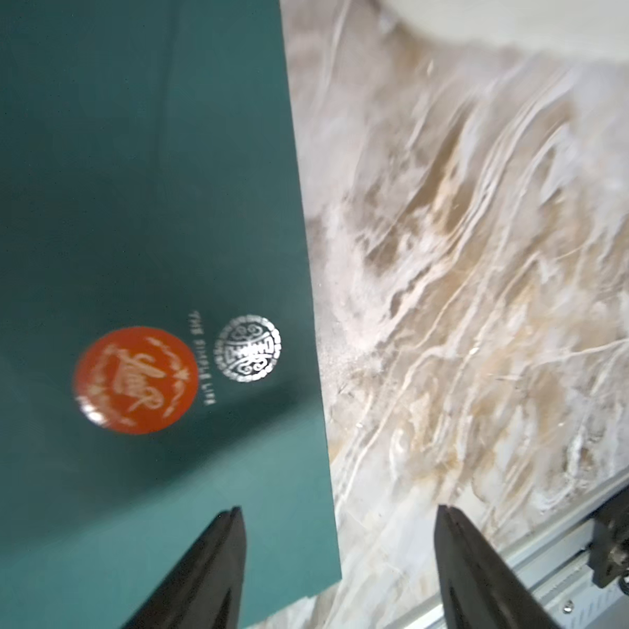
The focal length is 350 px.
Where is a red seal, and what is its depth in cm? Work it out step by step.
Position in the image: (135, 372)
Endpoints: (135, 327), (135, 433)
Apparent size = 433 - 327 = 106 px
True size ~ 3.0 cm
Distance = focal length * true size / apparent size = 350 * 3.0 / 106 = 9.9 cm
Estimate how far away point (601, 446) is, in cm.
22.6
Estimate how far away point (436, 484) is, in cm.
16.8
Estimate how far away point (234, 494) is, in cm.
12.3
